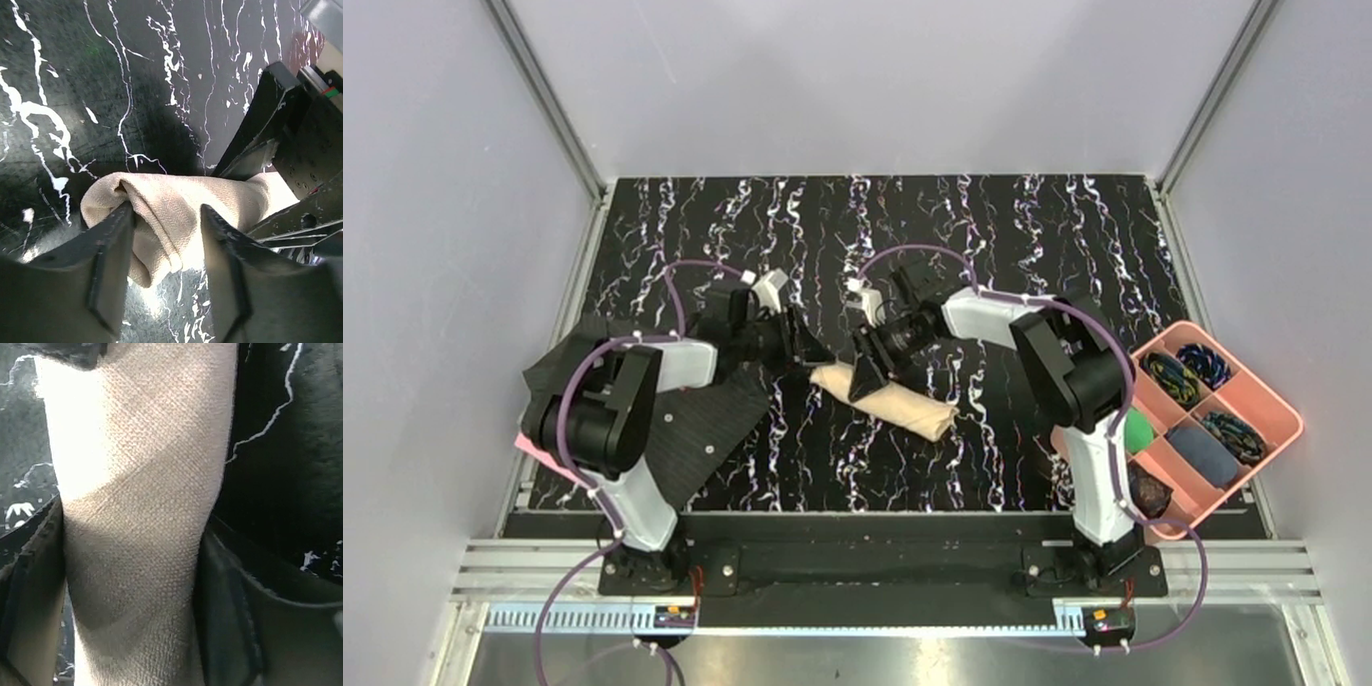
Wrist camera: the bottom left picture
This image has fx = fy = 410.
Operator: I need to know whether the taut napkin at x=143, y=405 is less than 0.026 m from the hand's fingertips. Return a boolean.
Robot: False
